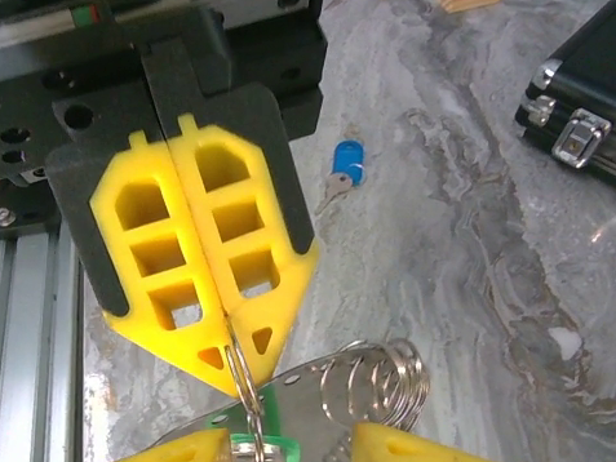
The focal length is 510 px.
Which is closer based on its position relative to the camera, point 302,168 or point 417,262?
point 417,262

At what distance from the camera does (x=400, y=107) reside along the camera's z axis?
443 mm

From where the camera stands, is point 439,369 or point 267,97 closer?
point 267,97

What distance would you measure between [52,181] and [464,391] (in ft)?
0.845

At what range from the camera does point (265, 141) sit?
114 mm

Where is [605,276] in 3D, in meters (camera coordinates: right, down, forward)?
(0.198, 0.031, 0.342)

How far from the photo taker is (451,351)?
306mm

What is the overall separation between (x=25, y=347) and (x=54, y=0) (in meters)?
0.252

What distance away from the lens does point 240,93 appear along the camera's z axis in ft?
0.370

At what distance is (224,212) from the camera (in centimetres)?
11.2

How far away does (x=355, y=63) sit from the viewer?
1.570 ft

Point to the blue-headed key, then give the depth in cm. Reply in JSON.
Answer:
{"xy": [346, 163], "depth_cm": 39.2}

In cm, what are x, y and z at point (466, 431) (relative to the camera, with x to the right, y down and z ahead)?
(8.8, 11.2, 27.7)

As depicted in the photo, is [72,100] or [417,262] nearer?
[72,100]

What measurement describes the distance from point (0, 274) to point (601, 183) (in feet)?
1.447

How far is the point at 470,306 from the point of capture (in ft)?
1.067

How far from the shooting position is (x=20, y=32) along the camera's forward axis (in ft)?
0.363

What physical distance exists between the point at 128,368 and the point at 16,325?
0.083 meters

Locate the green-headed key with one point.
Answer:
(266, 451)
